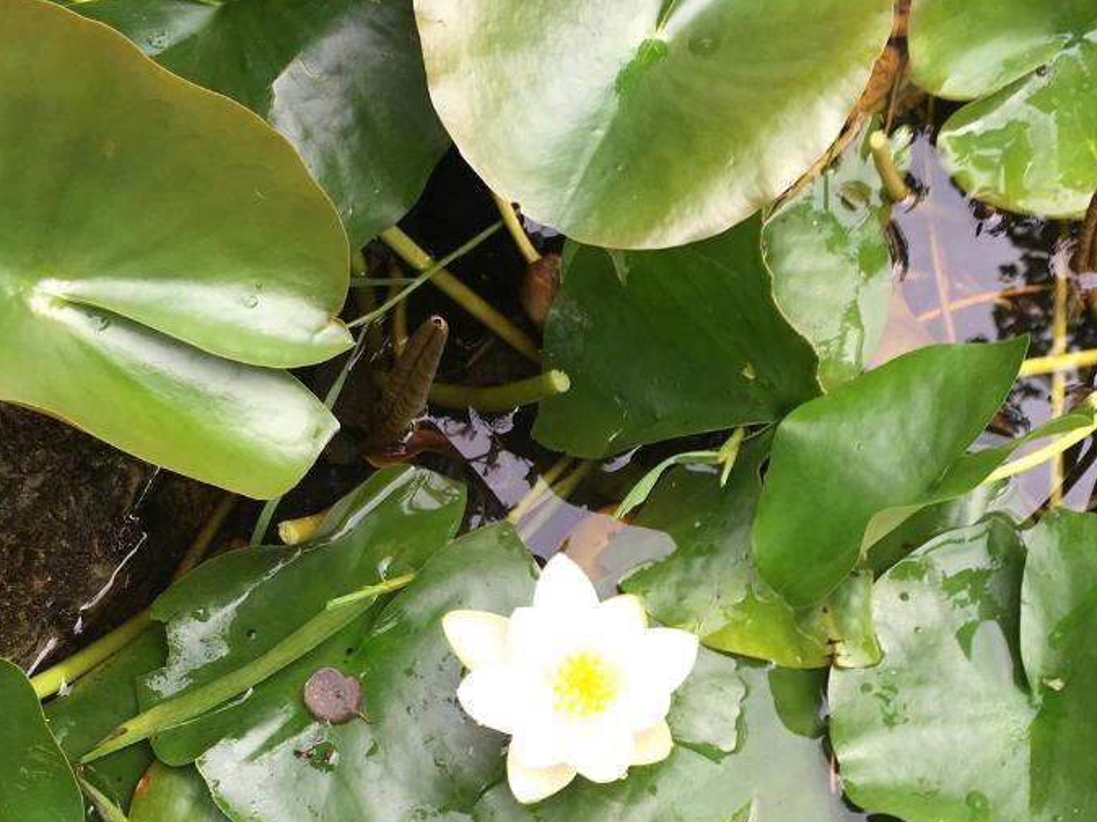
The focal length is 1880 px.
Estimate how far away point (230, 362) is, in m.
0.729
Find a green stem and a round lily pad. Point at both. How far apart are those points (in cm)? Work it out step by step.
Green stem: pixel (227, 682), depth: about 76.8 cm
Round lily pad: pixel (1040, 703), depth: about 78.3 cm
Offset across the image: about 33.5 cm
Depth offset = 78.3 - 76.8 = 1.5 cm
Total distance = sqrt(offset across the image^2 + depth offset^2) = sqrt(33.5^2 + 1.5^2) = 33.5 cm
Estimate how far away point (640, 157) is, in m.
0.736
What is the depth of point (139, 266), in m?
0.705
